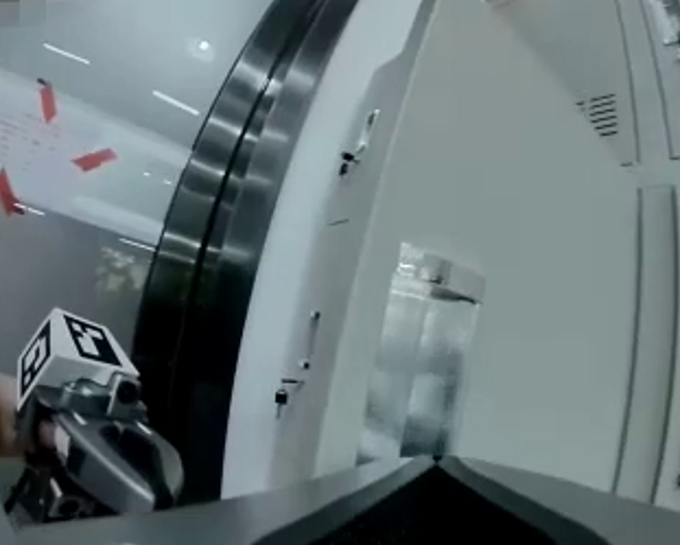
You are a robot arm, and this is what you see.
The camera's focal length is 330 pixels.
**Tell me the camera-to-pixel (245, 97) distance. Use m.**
0.875 meters

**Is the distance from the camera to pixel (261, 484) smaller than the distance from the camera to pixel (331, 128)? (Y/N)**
Y

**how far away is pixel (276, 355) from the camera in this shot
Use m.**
0.686 meters

